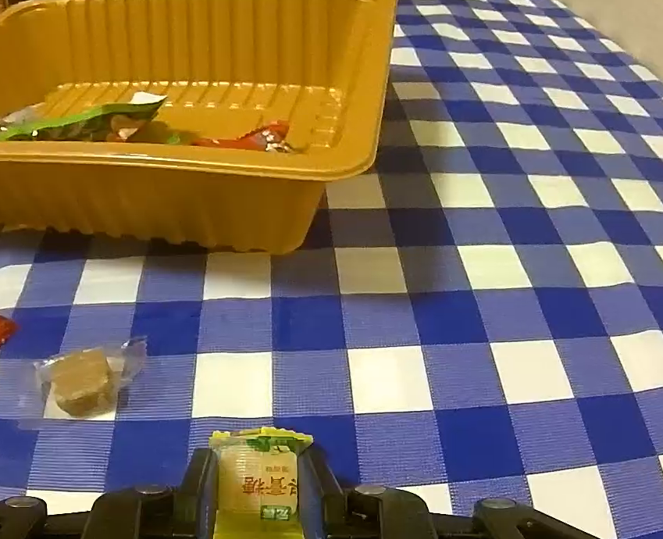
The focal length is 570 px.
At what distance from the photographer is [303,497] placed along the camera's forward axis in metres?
0.112

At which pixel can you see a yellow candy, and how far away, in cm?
[259,499], 12.4 cm

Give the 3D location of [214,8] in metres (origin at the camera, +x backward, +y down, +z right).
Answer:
(-0.349, -0.171, -0.071)

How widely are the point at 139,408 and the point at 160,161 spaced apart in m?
0.087

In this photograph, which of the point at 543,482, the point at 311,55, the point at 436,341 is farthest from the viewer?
the point at 311,55

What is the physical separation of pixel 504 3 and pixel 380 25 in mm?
331

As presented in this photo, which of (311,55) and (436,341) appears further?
(311,55)

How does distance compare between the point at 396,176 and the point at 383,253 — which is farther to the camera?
the point at 396,176

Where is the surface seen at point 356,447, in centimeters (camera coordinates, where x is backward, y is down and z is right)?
(-18.5, 5.8, 0.9)

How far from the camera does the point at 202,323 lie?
0.223 m

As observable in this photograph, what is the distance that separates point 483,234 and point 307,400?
0.403 feet

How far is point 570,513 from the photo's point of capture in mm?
168

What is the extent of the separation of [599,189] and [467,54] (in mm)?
179

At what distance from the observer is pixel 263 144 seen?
0.281m

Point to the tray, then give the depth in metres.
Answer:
(101, 183), 0.222 metres

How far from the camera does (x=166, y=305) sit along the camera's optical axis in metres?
0.230

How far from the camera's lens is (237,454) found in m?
0.131

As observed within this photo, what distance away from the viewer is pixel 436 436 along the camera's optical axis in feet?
0.622

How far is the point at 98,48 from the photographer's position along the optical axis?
37.0cm
